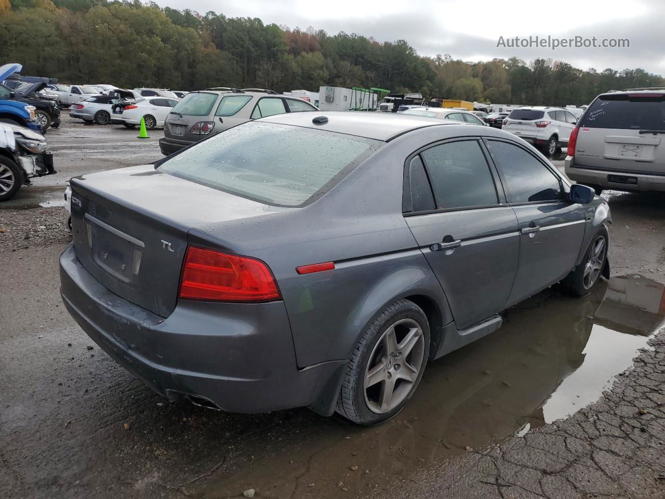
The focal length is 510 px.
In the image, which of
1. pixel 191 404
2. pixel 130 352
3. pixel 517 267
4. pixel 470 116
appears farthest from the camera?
pixel 470 116

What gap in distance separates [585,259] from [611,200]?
6.68 metres

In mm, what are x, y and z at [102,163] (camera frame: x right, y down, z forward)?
(-5174, -1923, 11555)

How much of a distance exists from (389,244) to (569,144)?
25.4 ft

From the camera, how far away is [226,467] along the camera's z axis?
2.46 meters

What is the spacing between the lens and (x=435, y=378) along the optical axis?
342cm

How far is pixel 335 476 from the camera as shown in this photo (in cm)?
245

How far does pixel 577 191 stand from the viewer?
13.5ft

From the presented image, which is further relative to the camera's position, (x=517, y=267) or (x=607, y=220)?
(x=607, y=220)

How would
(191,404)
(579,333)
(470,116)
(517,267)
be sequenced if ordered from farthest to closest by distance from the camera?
(470,116)
(579,333)
(517,267)
(191,404)

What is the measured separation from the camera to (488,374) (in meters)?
3.52

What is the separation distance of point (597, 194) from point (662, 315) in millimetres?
5201

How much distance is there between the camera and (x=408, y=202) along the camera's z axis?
283 centimetres

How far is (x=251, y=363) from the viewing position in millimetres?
2193

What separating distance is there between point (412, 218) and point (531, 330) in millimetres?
2039

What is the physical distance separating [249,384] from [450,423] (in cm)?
131

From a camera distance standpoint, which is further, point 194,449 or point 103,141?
point 103,141

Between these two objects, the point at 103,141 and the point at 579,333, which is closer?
the point at 579,333

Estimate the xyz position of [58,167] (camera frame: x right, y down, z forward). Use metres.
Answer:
(-5.85, -1.76, 10.95)

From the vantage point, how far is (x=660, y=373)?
364 centimetres

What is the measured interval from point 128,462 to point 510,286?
2593mm

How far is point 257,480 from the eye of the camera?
2389 mm

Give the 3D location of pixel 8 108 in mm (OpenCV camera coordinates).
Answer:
(-7579, -3295, 11992)
